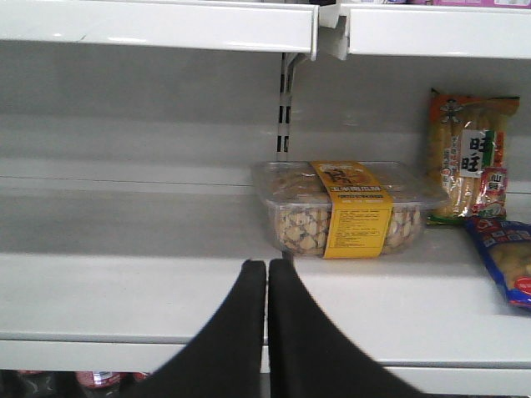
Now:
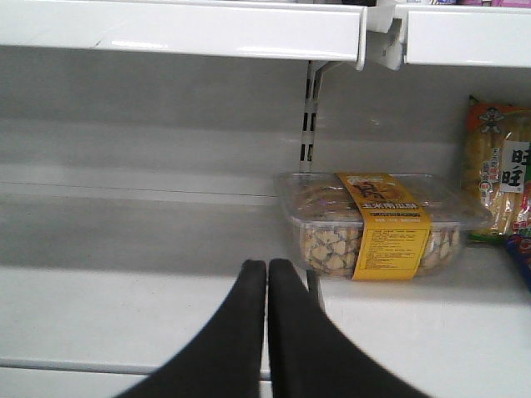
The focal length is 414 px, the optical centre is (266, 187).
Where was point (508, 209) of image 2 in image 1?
[468, 192]
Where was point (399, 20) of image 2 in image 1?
[344, 17]
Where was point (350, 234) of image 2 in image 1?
[320, 215]
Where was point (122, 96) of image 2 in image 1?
[106, 91]
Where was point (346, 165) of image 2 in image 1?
[320, 155]
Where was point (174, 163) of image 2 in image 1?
[157, 156]
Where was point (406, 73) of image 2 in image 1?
[370, 68]
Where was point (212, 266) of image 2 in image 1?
[194, 249]
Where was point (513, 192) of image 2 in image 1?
[471, 177]
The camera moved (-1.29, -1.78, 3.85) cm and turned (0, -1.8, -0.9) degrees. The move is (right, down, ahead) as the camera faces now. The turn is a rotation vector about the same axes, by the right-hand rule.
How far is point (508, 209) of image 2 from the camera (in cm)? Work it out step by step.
Same point in image 1: (468, 192)
Lens distortion: small
Without the rotation = (468, 192) rotated by (0, 1.8, 0.9) degrees = (484, 195)
Parallax in x = 484 - 508 = -24 px
Pixels from centre = 484 - 266 = 218 px
Depth = (focal length · move right - pixels from centre · move ahead) / parallax = (414 · (-1.29) - 218 · 3.85) / (-24) = (-534.06 - 839.3) / (-24) = -1373.36 / (-24) = 57.2 cm
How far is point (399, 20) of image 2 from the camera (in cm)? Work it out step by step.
Same point in image 1: (344, 17)
Lens distortion: small
Without the rotation = (344, 17) rotated by (0, 1.8, 0.9) degrees = (360, 17)
Parallax in x = 360 - 399 = -39 px
Pixels from centre = 360 - 266 = 94 px
Depth = (focal length · move right - pixels from centre · move ahead) / parallax = (414 · (-1.29) - 94 · 3.85) / (-39) = (-534.06 - 361.9) / (-39) = -895.96 / (-39) = 23.0 cm
